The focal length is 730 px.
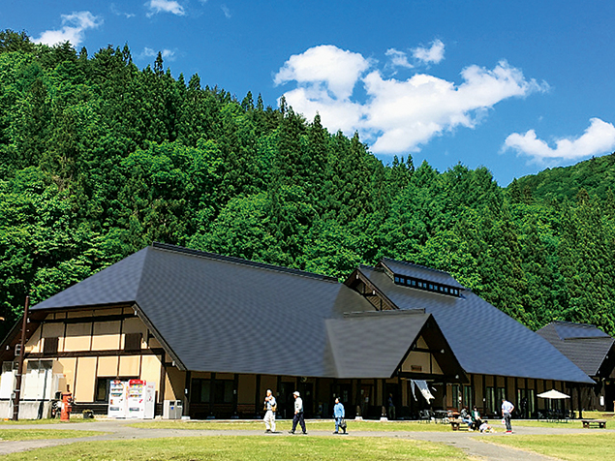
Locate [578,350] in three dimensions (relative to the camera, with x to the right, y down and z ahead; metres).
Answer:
(23.75, 10.48, 63.30)

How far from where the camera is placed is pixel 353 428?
32.4m

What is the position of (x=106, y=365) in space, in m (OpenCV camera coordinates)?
(-10.42, 6.99, 37.86)

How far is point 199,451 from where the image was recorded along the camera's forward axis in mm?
18906

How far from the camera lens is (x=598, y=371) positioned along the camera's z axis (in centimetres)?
6000

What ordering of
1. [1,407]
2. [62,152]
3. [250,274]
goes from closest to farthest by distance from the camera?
[1,407] < [250,274] < [62,152]

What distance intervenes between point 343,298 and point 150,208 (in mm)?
23863

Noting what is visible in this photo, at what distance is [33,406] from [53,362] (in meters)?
5.68

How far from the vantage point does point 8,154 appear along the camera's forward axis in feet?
228

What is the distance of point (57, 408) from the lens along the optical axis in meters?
35.1

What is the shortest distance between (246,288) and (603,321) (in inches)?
1981

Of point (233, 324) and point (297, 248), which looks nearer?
point (233, 324)

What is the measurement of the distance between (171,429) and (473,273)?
52013 millimetres

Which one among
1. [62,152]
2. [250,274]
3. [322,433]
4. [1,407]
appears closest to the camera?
[322,433]

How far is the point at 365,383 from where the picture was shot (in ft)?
140

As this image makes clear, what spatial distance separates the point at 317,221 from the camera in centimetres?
7293

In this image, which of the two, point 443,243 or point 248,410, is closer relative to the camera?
point 248,410

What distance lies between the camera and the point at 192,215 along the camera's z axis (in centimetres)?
7057

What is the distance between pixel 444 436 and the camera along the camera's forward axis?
29.2 meters

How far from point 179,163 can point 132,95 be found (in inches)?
410

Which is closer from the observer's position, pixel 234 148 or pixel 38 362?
pixel 38 362

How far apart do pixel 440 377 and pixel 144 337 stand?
61.0ft

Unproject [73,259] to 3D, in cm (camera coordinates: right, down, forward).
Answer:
(-1793, 218, 5590)
